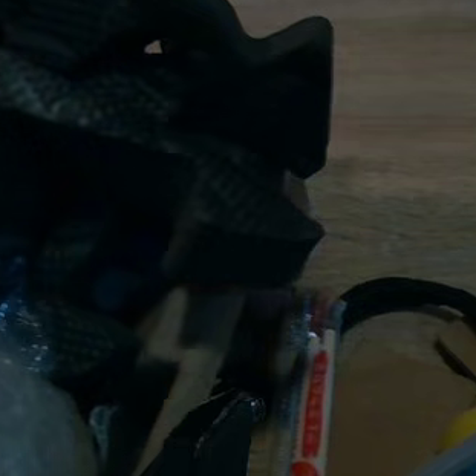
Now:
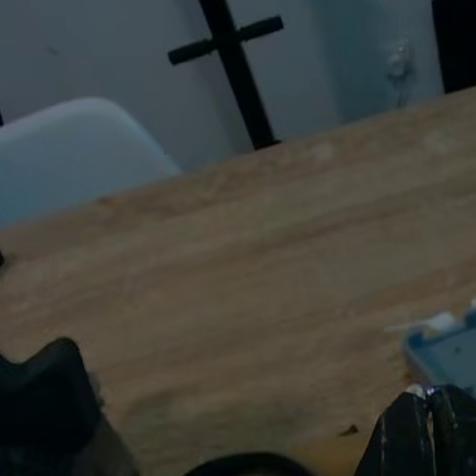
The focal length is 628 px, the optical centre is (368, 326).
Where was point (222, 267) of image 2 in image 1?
[428, 38]
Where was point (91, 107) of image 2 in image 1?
out of view
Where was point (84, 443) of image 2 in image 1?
[310, 168]
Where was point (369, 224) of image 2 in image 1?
out of view
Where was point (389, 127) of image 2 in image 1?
out of view
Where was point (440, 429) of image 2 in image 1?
on the gripper
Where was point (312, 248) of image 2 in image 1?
out of view
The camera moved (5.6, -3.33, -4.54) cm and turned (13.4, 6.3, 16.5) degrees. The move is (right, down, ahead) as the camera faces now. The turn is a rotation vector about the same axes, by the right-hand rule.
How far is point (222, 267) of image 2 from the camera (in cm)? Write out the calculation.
In image 1: (428, 38)
Lens distortion: small
Corrected for the turn = (428, 38) rotated by (-13.4, -6.3, -16.5) degrees = (300, 204)
Shift in x = 300 - 222 = 78 px
Pixels from centre = 300 - 368 = -68 px
Depth = (focal length * move right - pixels from centre * move ahead) / shift = (628 * 5.6 - (-68) * (-4.54)) / 78 = (3516.8 - 308.72) / 78 = 3208.08 / 78 = 41.1 cm
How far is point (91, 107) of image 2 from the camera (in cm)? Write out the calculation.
In image 1: out of view, so can't triangulate
Depth: about 70.1 cm
